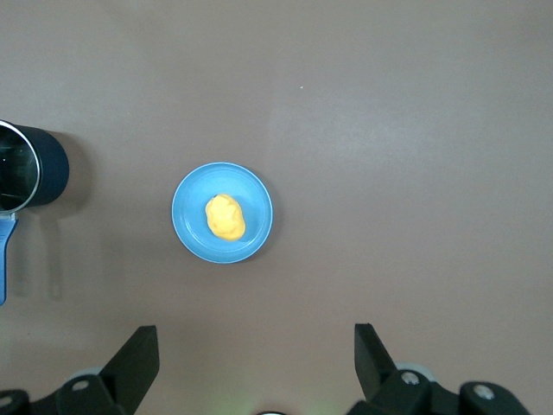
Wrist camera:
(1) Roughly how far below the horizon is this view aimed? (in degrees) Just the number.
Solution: 82
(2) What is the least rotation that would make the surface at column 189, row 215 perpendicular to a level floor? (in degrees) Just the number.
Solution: 77
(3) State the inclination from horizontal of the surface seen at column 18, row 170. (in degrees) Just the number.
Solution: 5
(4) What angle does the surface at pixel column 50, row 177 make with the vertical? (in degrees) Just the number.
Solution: 2
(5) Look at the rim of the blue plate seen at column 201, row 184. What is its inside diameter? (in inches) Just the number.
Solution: 7.2
